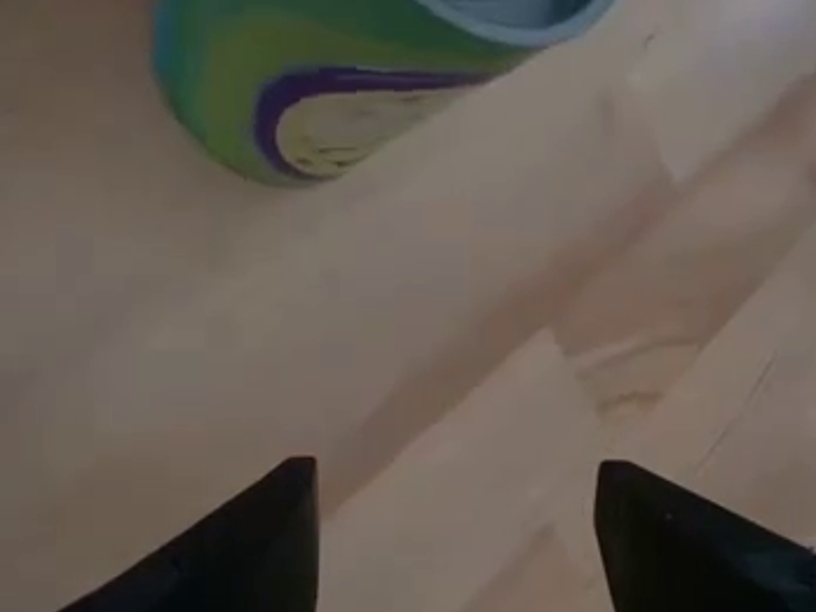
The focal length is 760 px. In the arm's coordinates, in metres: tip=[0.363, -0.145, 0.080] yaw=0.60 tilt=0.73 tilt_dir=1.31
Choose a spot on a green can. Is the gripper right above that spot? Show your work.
Green can: pixel (350, 34)
Spot straight below the gripper: (248, 478)
Gap right in the image ≈ -0.013 m (measured in the arm's xy plane; from this camera angle, the point appears right of the landing spot)
Gap up in the image ≈ 0.072 m
Image right, in the arm's axes = (cos(yaw), sin(yaw)) = (cos(0.60), sin(0.60)) = (0.825, 0.565)
Image up, in the arm's axes = (-sin(yaw), cos(yaw)) = (-0.565, 0.825)
Move = gap right × image right + gap up × image up = -0.013 × (0.825, 0.565) + 0.072 × (-0.565, 0.825) = (-0.051, 0.052) m
Target = tip + move = (0.363, -0.145) + (-0.051, 0.052) = (0.312, -0.093) m
Distance to move = √((-0.051)² + 0.052²) = 0.073 m
Lined up (within 0.02 m)? 0.073 ≥ 0.02, so no
